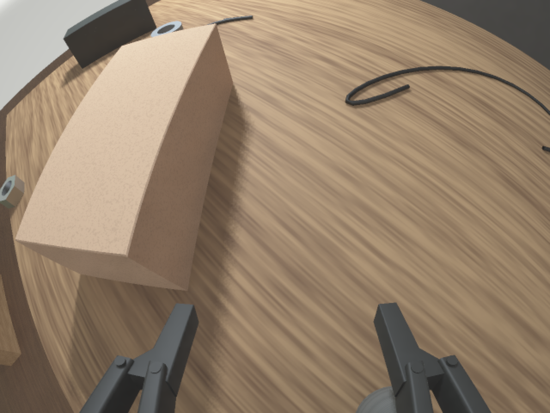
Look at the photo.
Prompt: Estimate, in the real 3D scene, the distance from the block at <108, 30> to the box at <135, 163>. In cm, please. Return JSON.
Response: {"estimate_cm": 43.5}

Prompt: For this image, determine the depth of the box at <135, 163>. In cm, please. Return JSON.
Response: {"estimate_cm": 15.4}

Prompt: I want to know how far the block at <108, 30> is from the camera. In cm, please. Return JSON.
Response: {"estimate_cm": 38.5}

